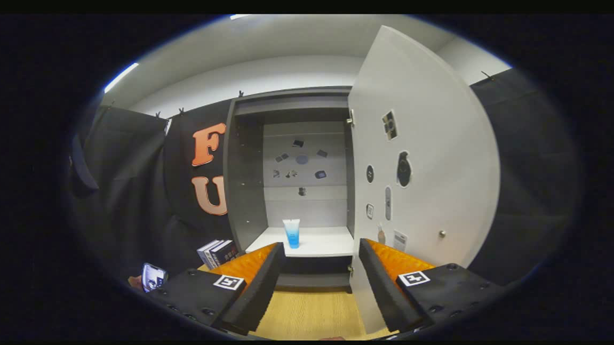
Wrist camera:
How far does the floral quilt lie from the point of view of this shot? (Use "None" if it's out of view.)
None
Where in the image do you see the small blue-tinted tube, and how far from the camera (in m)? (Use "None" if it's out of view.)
[292, 233], 0.555 metres
